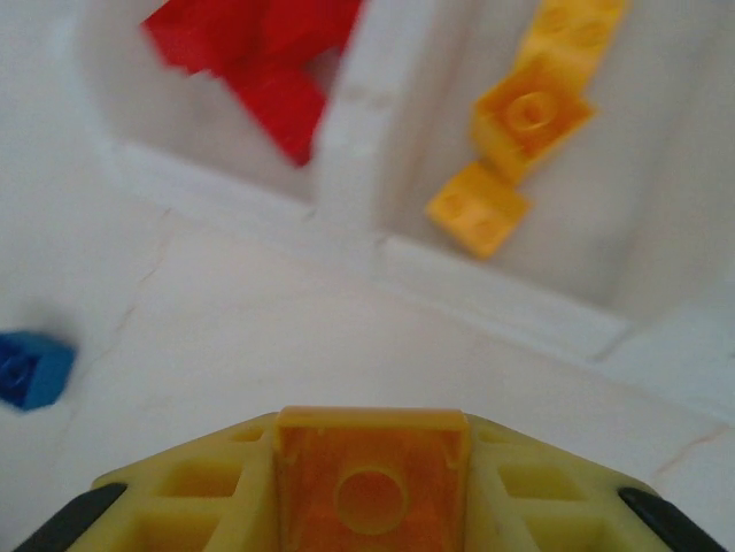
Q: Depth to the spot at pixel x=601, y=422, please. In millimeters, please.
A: Approximately 194 millimeters.
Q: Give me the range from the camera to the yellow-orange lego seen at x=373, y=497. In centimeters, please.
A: 7.5 centimeters from the camera.
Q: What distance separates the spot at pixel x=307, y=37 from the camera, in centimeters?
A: It's 18.1 centimeters away.
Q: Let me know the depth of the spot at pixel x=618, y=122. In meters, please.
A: It's 0.196 meters away.
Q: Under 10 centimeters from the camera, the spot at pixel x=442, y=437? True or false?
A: true
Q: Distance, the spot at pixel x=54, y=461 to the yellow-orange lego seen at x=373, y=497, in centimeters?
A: It's about 24.5 centimeters.
